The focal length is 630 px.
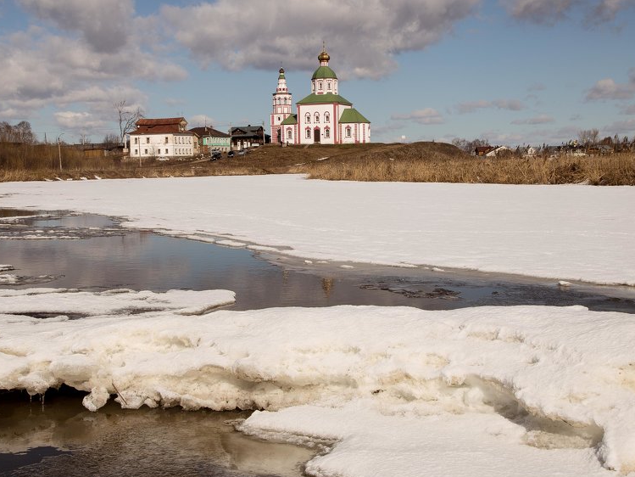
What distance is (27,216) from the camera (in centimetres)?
1851

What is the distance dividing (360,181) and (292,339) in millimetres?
33056

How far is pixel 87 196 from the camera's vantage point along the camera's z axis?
28.4 metres

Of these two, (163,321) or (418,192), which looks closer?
(163,321)

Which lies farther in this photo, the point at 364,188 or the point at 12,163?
the point at 12,163

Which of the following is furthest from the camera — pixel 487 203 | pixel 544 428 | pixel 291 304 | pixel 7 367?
pixel 487 203

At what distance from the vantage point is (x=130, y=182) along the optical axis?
4684 centimetres

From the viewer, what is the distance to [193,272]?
927 centimetres

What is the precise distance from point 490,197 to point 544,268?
1332cm

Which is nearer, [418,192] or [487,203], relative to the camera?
[487,203]

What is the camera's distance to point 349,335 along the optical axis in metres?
4.83

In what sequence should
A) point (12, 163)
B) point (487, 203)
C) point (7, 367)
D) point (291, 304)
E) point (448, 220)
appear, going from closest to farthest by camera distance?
point (7, 367)
point (291, 304)
point (448, 220)
point (487, 203)
point (12, 163)

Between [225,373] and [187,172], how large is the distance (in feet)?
181

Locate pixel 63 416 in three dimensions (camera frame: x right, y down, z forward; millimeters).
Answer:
(-1807, 1260, 4413)

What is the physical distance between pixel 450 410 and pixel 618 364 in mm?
1046

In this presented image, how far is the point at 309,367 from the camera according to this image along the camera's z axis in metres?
4.55

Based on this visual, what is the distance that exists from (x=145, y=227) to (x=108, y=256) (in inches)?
181

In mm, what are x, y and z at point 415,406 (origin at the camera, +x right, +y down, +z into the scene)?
(642, 1104, 4222)

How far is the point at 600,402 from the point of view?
12.2 ft

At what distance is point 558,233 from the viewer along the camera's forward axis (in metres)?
12.4

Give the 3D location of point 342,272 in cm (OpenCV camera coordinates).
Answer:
(35, 49, 928)

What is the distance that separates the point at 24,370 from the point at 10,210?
18035 mm

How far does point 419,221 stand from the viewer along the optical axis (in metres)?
15.2
